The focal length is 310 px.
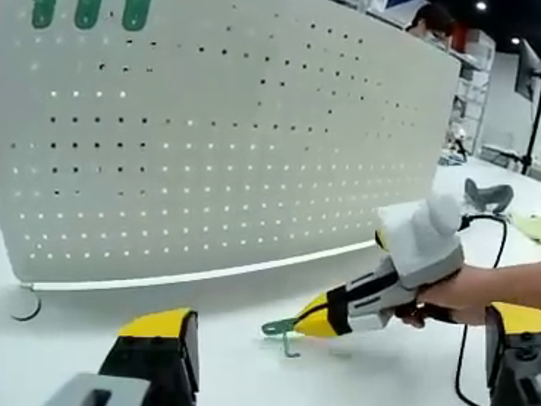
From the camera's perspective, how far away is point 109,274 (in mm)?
346

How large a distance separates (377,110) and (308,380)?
0.370 m

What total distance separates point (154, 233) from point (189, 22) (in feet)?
0.773

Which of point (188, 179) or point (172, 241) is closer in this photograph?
point (188, 179)

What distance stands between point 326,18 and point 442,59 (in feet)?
0.865

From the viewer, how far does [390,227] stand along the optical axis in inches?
9.85

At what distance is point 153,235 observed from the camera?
1.160 feet

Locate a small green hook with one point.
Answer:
[282,330]

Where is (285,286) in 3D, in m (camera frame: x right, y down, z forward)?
(0.017, 0.114, 0.415)

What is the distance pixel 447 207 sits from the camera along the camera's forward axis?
0.221m

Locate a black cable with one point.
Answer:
(459, 362)

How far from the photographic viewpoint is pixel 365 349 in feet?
1.025

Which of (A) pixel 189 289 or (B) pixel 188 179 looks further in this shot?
(A) pixel 189 289

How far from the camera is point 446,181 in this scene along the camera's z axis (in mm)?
1037

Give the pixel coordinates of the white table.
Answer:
(46, 390)

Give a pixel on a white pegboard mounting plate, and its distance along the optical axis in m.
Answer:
(213, 116), 0.327 m

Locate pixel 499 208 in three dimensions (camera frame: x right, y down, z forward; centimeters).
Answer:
(67.4, 3.6, 74.3)

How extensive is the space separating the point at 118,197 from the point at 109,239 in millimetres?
55

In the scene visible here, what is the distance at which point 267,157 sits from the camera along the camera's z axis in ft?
1.238

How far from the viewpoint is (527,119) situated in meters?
3.573

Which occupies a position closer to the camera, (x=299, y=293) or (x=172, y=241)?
(x=172, y=241)
